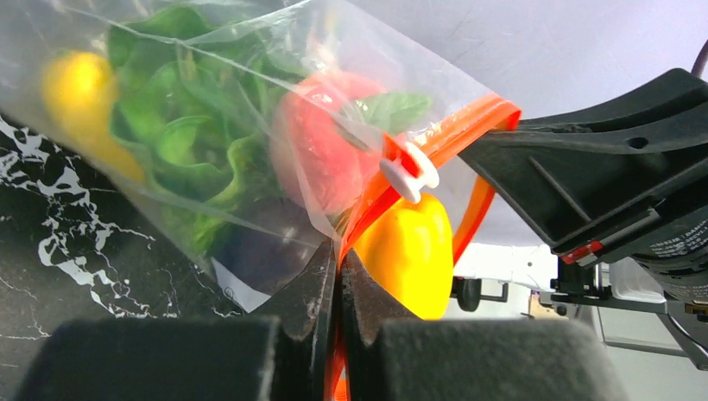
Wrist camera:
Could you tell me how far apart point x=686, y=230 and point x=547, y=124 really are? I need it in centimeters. 9.1 centimeters
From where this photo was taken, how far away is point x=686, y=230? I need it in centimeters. 19.6 centimeters
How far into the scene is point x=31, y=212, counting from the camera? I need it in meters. 0.257 meters
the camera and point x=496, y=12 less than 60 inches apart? yes
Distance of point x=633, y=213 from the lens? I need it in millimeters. 187 millimeters
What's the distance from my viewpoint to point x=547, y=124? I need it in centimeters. 19.5 centimeters
